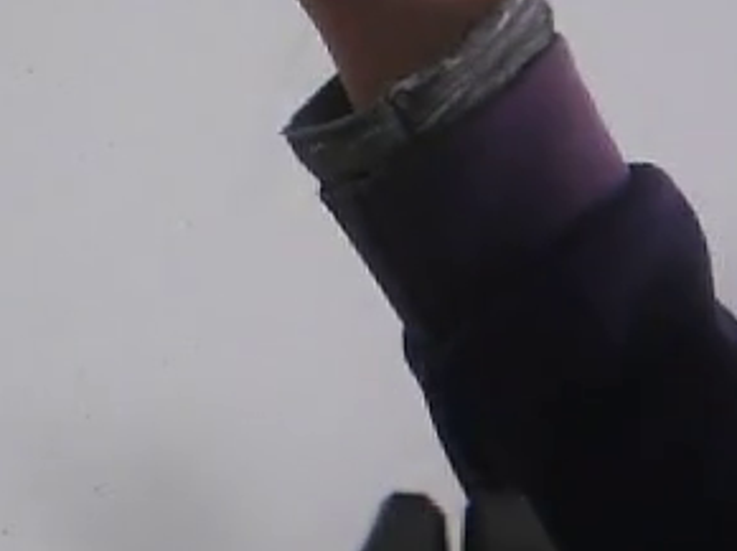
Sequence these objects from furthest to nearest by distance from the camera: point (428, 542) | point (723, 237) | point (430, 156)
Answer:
point (723, 237) > point (430, 156) > point (428, 542)

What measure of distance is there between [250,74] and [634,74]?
24.1 cm

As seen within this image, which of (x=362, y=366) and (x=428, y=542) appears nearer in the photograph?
(x=428, y=542)

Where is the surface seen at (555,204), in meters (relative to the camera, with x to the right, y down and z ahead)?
(0.046, -0.017, 0.304)

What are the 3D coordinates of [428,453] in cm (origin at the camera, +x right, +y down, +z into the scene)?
(3.5, 10.4, 73.3)

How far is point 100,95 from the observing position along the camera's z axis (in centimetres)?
82.2

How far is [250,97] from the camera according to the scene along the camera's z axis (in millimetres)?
797

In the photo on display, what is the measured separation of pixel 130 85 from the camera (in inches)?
32.21

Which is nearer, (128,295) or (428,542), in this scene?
(428,542)

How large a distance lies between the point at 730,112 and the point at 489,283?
0.470 m

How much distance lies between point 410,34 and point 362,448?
461 millimetres

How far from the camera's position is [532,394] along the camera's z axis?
11.99 inches

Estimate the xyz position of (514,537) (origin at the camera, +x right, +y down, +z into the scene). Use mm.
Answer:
(13, 23, 109)

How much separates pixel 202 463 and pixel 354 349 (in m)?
0.114

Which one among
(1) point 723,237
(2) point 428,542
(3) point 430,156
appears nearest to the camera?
(2) point 428,542

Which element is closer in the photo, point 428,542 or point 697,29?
point 428,542

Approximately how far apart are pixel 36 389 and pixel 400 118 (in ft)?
1.809

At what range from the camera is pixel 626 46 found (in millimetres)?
747

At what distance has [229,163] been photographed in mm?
792

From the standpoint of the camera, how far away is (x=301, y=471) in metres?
0.749

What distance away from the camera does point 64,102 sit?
2.711ft

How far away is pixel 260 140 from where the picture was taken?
79.0 cm

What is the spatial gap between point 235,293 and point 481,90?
1.626ft
